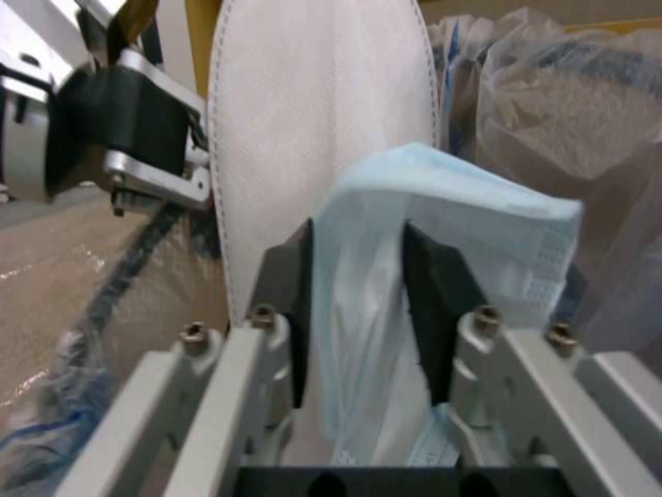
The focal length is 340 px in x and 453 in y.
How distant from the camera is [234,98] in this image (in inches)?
5.63

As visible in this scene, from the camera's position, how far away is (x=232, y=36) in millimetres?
144

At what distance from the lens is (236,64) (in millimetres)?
143
